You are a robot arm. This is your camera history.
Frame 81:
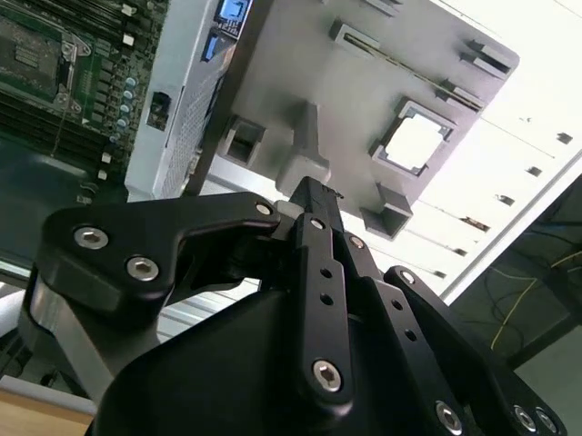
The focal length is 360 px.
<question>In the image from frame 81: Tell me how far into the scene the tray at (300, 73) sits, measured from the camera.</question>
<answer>About 12.8 inches.</answer>
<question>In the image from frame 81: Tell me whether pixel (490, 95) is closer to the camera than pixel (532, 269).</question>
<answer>Yes.</answer>
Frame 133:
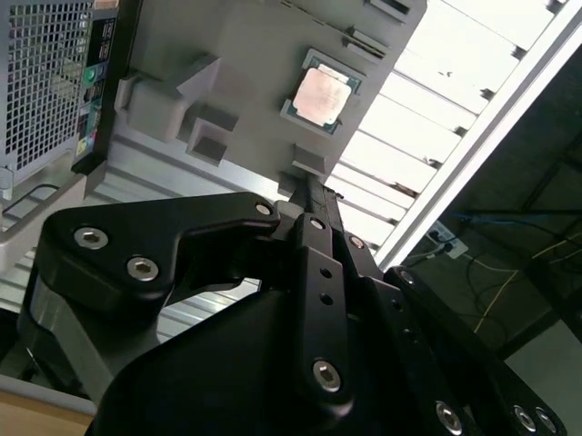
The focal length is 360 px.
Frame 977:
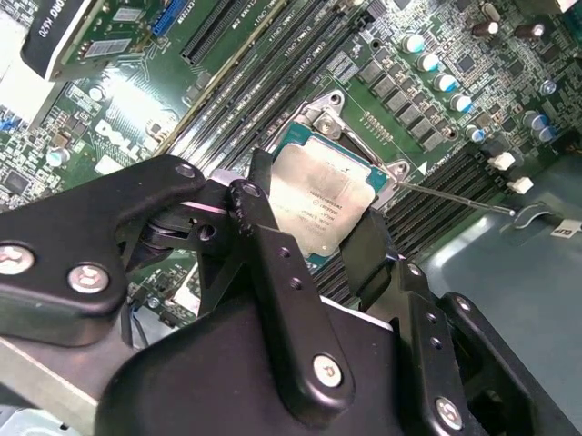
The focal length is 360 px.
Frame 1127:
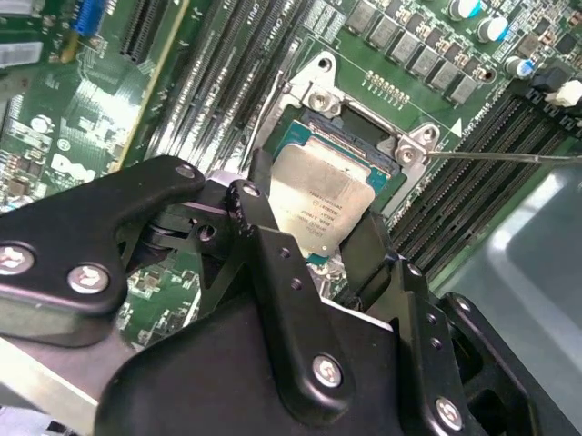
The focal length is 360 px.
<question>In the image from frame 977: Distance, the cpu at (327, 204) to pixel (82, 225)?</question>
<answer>About 3.7 inches.</answer>
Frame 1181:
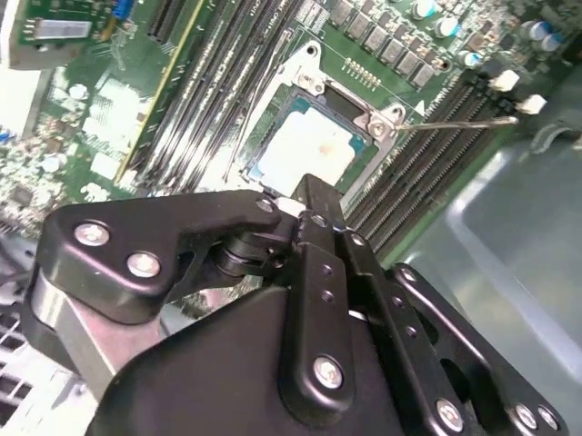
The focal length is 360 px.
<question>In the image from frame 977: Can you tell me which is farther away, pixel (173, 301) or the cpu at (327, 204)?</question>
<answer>Pixel (173, 301).</answer>
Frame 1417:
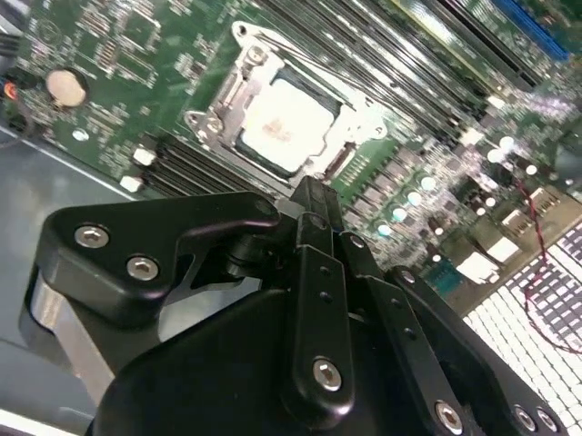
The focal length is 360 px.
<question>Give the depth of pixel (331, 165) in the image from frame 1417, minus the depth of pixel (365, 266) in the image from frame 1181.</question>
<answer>4.4 inches.</answer>
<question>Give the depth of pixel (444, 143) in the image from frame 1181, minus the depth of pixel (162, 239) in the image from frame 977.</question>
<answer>4.2 inches.</answer>
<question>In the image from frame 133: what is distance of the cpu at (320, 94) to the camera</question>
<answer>About 12.6 inches.</answer>
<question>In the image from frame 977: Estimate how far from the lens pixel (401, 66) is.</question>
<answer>About 7.3 inches.</answer>
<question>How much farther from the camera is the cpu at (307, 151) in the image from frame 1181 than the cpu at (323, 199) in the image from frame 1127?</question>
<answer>2.2 inches.</answer>
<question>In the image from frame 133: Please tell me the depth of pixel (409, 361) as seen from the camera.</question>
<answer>About 3.0 inches.</answer>
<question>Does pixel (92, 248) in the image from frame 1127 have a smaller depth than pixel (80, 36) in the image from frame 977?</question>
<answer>Yes.</answer>
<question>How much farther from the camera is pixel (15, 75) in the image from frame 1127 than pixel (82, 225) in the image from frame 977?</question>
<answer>1.9 inches.</answer>
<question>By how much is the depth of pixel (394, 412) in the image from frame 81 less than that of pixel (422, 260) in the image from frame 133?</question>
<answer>54.5 inches.</answer>
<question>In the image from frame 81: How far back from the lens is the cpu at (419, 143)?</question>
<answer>About 13.4 inches.</answer>
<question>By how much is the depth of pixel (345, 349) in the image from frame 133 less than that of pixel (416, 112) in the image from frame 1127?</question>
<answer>3.4 inches.</answer>
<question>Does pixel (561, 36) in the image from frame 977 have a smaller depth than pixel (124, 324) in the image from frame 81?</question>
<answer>No.</answer>
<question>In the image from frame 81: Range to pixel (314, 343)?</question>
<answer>About 2.7 inches.</answer>
